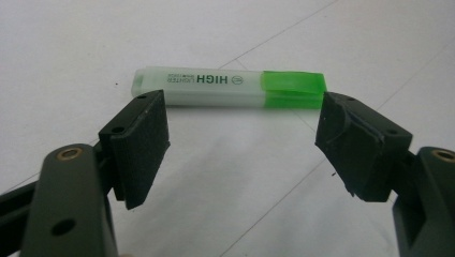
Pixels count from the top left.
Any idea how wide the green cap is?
0.023 metres.
